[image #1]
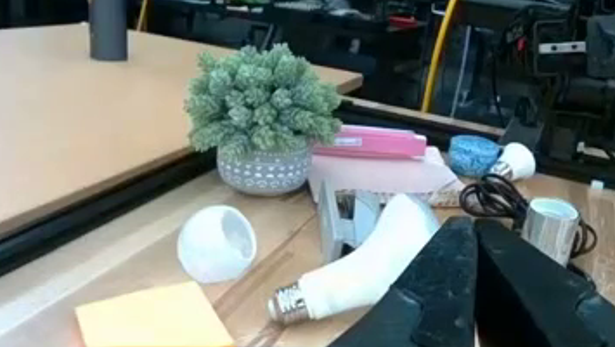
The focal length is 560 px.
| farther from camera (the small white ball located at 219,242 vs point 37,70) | point 37,70 |
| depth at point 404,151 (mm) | 674 |
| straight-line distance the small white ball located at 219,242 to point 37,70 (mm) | 729 |
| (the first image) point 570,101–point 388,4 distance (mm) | 1958 |
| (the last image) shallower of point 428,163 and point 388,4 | point 428,163 |
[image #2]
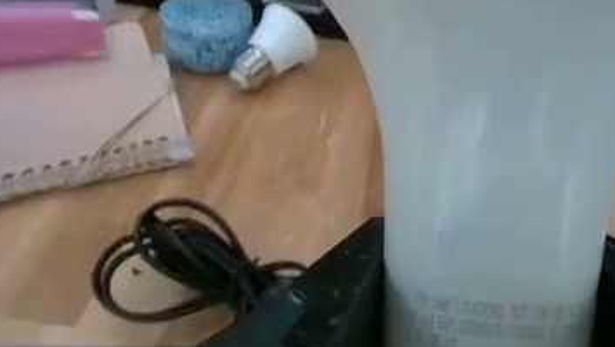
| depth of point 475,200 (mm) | 74 |
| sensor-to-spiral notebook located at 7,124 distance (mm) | 350 |
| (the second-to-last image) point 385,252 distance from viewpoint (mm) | 398 |
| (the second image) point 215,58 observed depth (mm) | 395 |
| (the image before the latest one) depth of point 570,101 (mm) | 663 |
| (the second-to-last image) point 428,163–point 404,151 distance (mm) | 34 |
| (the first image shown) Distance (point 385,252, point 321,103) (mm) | 192 |
